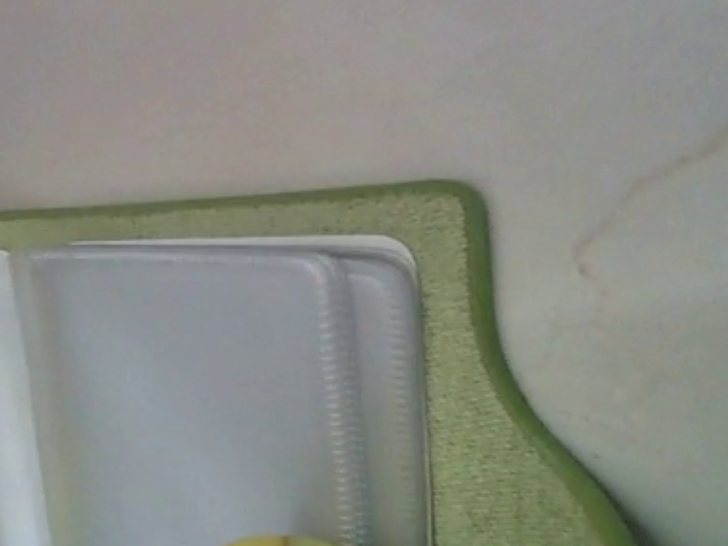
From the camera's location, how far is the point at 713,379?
0.07 m

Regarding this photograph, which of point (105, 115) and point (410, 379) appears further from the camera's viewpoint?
point (105, 115)

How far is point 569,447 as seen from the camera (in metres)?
0.08

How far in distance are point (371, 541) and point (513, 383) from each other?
0.03 m

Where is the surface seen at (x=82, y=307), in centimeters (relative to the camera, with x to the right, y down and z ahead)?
(-4.5, 0.6, 11.8)

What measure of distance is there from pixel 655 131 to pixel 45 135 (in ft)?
0.31

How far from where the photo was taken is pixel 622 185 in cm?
6.9

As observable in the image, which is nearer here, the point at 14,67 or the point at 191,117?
the point at 191,117

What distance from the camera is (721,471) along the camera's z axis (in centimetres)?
6.8

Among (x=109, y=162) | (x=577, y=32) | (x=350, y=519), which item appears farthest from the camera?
(x=109, y=162)

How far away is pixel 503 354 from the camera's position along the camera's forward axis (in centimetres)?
7.9

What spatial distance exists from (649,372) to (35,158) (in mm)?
100

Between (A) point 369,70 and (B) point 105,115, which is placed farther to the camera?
(B) point 105,115

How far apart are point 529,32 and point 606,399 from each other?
0.03 meters

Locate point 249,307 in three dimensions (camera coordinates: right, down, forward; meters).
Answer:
(-0.015, 0.004, 0.095)

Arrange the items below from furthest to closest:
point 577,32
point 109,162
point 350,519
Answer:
point 109,162 → point 350,519 → point 577,32

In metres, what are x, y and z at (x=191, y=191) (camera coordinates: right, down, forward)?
(-0.023, -0.011, 0.102)

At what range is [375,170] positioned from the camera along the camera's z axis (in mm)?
84

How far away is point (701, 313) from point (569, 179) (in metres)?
0.02

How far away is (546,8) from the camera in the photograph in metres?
0.07

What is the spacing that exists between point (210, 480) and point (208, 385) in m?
0.01

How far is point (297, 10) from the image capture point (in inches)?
3.41

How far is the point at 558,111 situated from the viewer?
0.234ft
